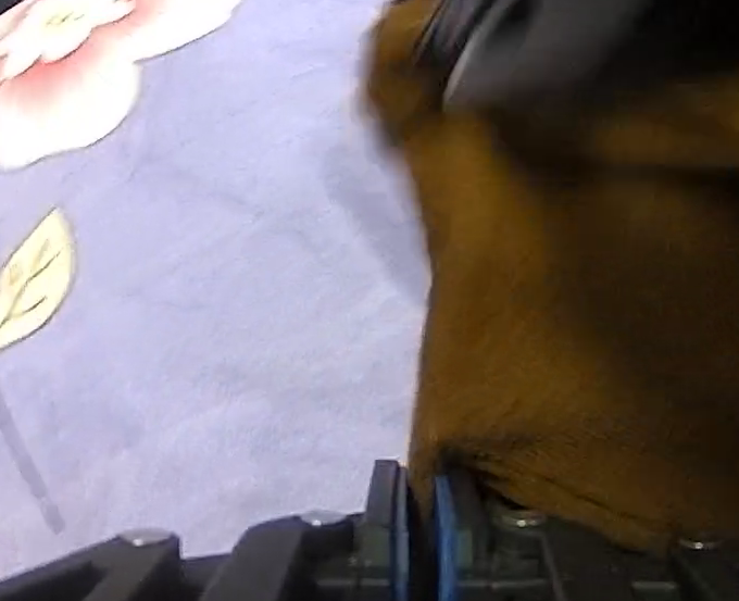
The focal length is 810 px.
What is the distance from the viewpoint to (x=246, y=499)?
17.3cm

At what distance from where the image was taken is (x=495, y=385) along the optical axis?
154mm

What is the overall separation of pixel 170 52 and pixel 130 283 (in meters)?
0.10

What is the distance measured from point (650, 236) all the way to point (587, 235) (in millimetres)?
14

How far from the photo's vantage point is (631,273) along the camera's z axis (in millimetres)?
165

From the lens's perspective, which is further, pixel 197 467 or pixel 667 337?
pixel 197 467

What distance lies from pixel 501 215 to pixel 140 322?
9.7 cm

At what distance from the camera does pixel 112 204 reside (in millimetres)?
235

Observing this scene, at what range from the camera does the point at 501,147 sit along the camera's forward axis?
193mm

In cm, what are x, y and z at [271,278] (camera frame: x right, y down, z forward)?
(-2.5, -0.6, 20.5)

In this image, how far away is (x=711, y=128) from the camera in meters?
0.18

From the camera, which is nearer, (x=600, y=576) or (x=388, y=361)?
(x=600, y=576)

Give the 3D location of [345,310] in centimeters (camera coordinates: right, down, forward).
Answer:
(-0.6, 0.2, 19.4)

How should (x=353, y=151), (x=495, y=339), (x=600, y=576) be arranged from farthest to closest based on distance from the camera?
(x=353, y=151), (x=495, y=339), (x=600, y=576)

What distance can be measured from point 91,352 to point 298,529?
128 mm

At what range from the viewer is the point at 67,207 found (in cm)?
23.9

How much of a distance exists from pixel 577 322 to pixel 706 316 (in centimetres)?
2.7

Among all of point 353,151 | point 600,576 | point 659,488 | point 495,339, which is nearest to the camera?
point 600,576

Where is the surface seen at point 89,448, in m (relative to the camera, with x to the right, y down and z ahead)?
(-0.069, 0.036, 0.189)

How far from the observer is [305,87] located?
243mm

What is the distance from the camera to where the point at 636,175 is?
0.596 feet

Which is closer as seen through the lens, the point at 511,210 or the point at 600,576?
the point at 600,576
